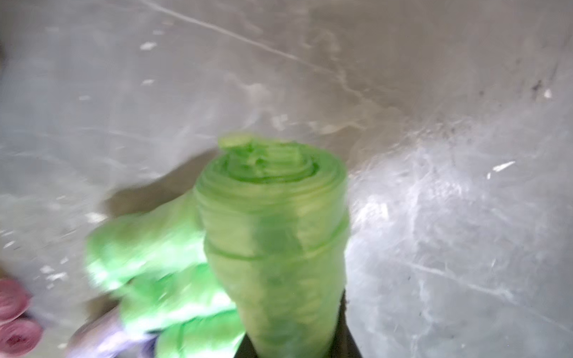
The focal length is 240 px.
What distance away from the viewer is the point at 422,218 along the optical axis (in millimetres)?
132

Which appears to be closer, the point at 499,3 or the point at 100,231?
the point at 499,3

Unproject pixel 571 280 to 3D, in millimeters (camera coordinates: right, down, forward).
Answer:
(156, 52, 126)

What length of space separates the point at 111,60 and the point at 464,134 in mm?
193

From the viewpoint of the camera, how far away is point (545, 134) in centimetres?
10.5

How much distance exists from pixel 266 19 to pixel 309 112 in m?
0.045

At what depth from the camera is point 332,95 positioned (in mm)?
120

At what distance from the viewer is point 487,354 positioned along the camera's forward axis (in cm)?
15.7

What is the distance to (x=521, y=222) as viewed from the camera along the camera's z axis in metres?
0.121

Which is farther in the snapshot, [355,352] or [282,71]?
[282,71]

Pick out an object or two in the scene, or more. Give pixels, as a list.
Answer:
- green roll (273, 224)

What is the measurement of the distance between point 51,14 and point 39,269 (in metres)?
0.226

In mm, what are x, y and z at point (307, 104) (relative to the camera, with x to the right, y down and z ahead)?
(11, -36, 124)

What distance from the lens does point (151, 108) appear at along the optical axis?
14.6 centimetres

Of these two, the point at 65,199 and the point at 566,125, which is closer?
the point at 566,125

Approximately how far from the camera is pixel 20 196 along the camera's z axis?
206 millimetres

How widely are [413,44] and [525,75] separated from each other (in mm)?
48

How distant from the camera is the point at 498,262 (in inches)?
5.17
